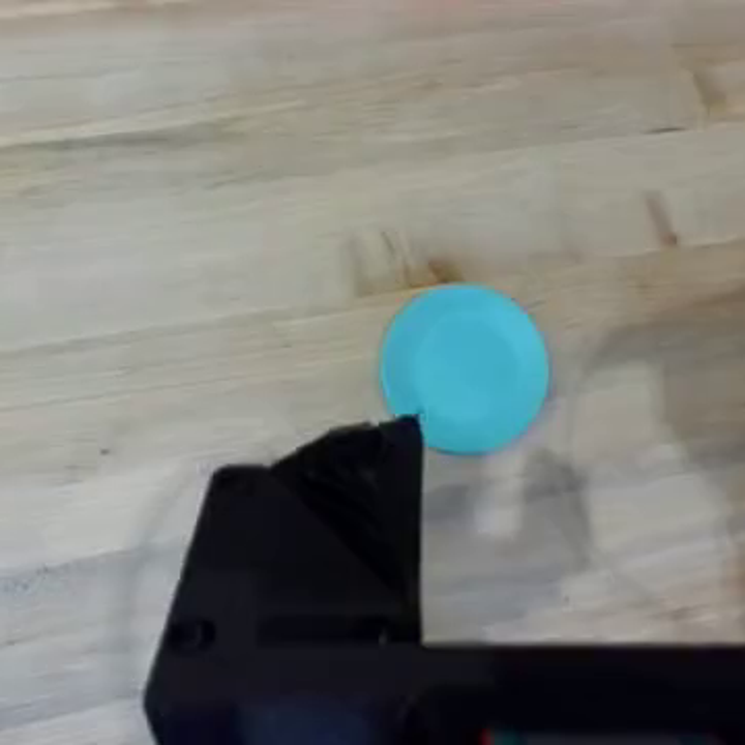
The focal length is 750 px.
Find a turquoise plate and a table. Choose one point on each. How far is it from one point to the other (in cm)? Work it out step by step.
Turquoise plate: pixel (466, 367), depth ≈ 51.2 cm
Table: pixel (77, 247), depth ≈ 49.8 cm
Offset across the image ≈ 27.0 cm
Depth offset = 51.2 - 49.8 = 1.4 cm
Total distance = √(offset across the image² + depth offset²) = √(27.0² + 1.4²) = 27.0 cm
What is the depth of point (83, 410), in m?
0.484
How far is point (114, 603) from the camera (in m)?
0.471
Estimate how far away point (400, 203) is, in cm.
52.8
